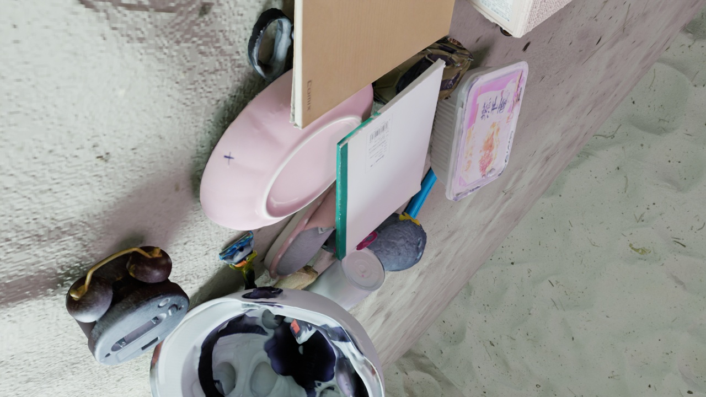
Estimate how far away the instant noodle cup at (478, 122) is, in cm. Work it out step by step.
Edges: (487, 67), (458, 200)
Real span ≈ 18.2 cm
Apparent span = √((487 − 458)² + (200 − 67)²) = 136 px
Focal length ≈ 510 px
Distance from the camera = focal length × real span ÷ apparent span = 510 × 18.2 ÷ 136 = 68.2 cm
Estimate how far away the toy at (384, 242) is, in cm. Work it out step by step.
Edges: (323, 248), (418, 220)
Real span ≈ 16.3 cm
Apparent span = √((418 − 323)² + (248 − 220)²) = 99 px
Distance from the camera = focal length × real span ÷ apparent span = 510 × 16.3 ÷ 99 = 84.0 cm
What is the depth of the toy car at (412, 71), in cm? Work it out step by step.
Edges: (378, 103), (465, 47)
Real span ≈ 10.9 cm
Apparent span = √((465 − 378)² + (103 − 47)²) = 103 px
Distance from the camera = focal length × real span ÷ apparent span = 510 × 10.9 ÷ 103 = 54.0 cm
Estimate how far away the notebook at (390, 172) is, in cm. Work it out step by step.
Edges: (442, 60), (339, 259)
Real span ≈ 23.9 cm
Apparent span = √((442 − 339)² + (259 − 60)²) = 224 px
Distance from the camera = focal length × real span ÷ apparent span = 510 × 23.9 ÷ 224 = 54.4 cm
